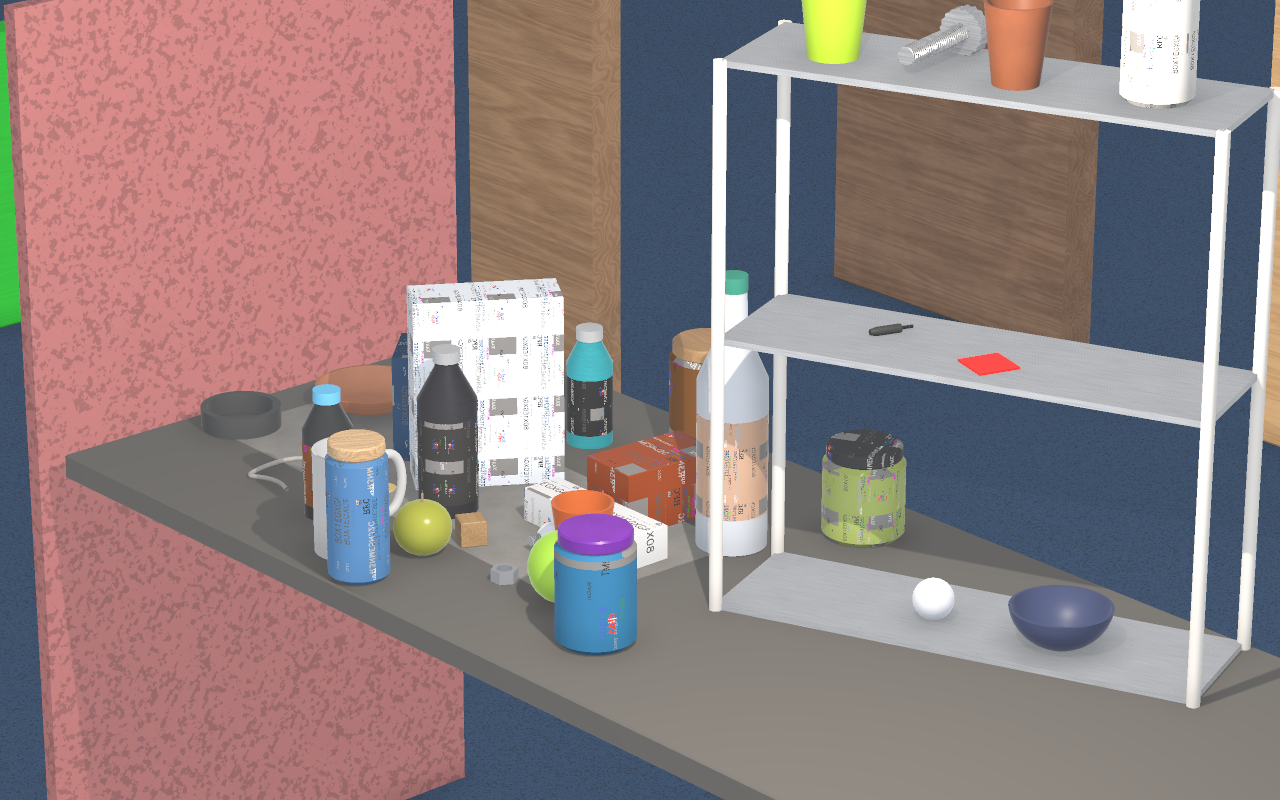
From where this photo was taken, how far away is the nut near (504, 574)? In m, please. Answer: 4.37 metres
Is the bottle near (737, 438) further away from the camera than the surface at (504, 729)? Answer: no
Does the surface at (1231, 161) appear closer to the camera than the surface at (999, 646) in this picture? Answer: no
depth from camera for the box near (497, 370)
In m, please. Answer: 4.58 metres
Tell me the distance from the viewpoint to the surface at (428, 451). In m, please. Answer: 4.52 metres
